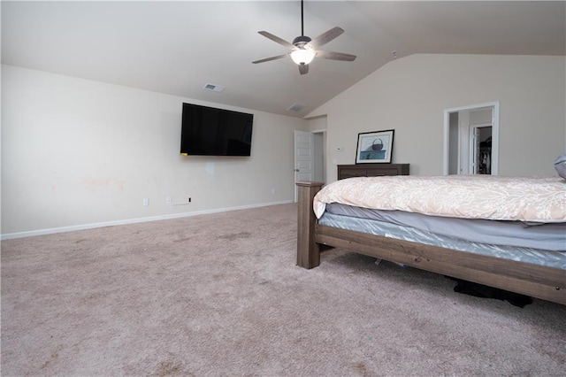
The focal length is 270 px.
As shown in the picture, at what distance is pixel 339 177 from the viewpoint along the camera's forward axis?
18.9 ft

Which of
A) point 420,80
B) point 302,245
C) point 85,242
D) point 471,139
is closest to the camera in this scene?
point 302,245

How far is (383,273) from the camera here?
2227 millimetres

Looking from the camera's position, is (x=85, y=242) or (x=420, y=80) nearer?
(x=85, y=242)

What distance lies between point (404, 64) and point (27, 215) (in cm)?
656

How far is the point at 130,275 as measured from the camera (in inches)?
88.7

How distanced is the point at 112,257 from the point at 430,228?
2906 millimetres

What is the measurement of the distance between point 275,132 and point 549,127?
4.85 metres

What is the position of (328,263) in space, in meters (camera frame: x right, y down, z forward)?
(0.43, 0.70, 2.50)

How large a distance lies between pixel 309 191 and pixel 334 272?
720mm

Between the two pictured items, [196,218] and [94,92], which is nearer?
[94,92]

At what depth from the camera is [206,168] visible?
540 cm

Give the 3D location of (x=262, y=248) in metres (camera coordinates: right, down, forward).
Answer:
(-0.23, 0.67, 3.00)

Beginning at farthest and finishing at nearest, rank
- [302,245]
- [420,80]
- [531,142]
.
1. [420,80]
2. [531,142]
3. [302,245]

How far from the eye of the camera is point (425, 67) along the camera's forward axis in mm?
4816

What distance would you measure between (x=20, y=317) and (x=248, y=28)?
12.0 feet

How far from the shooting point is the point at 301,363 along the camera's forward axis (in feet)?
4.01

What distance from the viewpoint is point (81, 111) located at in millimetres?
3938

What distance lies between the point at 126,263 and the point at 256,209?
348cm

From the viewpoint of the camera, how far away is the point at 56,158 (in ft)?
12.3

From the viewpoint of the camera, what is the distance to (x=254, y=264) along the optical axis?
2.50 metres

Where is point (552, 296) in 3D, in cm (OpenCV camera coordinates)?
(132, 53, 131)

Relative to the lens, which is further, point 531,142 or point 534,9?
point 531,142
